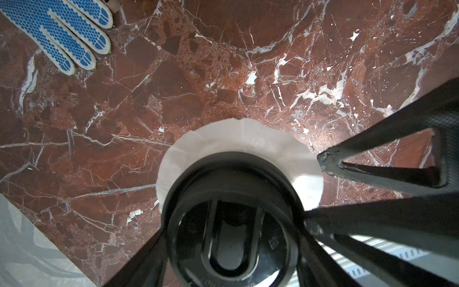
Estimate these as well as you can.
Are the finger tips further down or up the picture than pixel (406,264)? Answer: up
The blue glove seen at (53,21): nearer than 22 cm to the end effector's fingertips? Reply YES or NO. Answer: NO
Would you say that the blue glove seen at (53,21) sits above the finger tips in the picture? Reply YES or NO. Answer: YES
